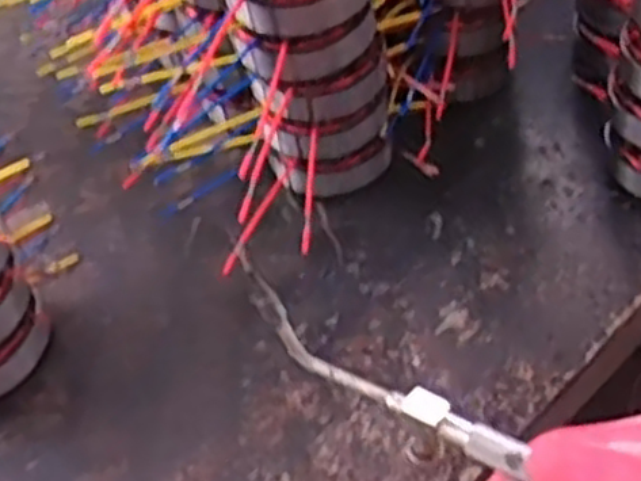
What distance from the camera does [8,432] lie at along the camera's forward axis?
55.7cm

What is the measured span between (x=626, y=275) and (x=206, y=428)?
0.268m

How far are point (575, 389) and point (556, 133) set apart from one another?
0.214m

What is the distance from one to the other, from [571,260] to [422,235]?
99 millimetres

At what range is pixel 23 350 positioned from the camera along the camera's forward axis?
582mm

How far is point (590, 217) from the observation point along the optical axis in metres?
0.610

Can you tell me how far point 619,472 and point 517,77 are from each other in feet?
1.495

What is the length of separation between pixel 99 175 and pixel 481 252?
28.5 centimetres

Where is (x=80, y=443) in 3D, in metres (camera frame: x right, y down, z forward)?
(-0.131, 0.112, 0.549)

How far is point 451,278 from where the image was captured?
0.589m

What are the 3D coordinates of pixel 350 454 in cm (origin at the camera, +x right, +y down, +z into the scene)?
(1.8, 11.6, 52.1)

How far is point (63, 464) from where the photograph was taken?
21.34 inches

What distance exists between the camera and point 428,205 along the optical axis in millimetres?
638

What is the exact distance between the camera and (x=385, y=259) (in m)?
0.610

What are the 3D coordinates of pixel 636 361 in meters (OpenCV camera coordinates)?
(0.301, 0.114, 0.878)

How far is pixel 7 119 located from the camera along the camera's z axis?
745 millimetres

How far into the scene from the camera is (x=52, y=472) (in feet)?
1.771

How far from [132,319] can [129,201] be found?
0.358 ft
